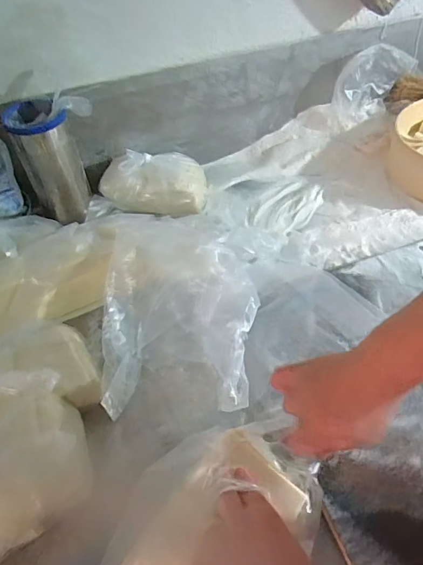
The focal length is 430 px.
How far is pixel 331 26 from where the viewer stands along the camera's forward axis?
0.797 meters

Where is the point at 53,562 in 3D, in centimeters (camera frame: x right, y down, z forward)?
(-15.8, 27.9, 42.5)

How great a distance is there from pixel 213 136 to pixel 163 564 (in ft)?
2.353

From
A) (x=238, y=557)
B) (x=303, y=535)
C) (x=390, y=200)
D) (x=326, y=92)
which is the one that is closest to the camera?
(x=238, y=557)

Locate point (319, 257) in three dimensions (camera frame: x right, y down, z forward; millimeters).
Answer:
(178, -40, 699)

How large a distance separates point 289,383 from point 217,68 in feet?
1.918

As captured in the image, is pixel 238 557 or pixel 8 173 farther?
pixel 8 173

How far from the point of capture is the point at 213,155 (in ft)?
2.855

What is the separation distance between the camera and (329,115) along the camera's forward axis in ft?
2.908

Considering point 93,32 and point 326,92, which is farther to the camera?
point 326,92

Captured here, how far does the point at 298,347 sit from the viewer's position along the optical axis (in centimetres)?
55.7

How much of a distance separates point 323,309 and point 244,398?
0.638 feet

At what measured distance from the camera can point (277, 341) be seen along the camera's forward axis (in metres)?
0.564

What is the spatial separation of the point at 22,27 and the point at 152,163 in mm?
251

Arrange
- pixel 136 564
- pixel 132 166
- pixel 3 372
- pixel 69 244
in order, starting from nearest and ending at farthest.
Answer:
1. pixel 136 564
2. pixel 3 372
3. pixel 69 244
4. pixel 132 166

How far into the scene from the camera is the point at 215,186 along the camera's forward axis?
830 millimetres

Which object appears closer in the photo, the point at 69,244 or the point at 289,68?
the point at 69,244

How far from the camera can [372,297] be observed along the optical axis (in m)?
0.622

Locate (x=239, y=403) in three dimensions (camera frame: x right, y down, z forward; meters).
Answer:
(0.031, 0.136, 0.479)

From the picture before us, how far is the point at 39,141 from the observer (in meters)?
0.640

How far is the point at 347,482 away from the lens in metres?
0.440

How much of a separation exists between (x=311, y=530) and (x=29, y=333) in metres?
0.382

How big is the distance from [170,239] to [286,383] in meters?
0.277
